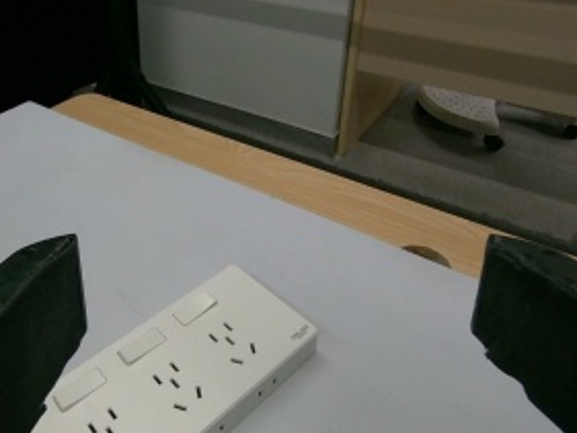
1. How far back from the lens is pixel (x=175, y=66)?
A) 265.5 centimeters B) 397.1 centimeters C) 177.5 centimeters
C
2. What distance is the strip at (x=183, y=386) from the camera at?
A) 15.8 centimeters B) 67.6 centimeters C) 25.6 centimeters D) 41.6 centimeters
C
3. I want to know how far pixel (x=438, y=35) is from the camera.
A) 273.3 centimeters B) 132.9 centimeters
B
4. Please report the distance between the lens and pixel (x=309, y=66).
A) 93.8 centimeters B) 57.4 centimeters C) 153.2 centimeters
C
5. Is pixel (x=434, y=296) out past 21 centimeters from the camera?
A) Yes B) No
A
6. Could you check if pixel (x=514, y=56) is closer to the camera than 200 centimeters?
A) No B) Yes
B
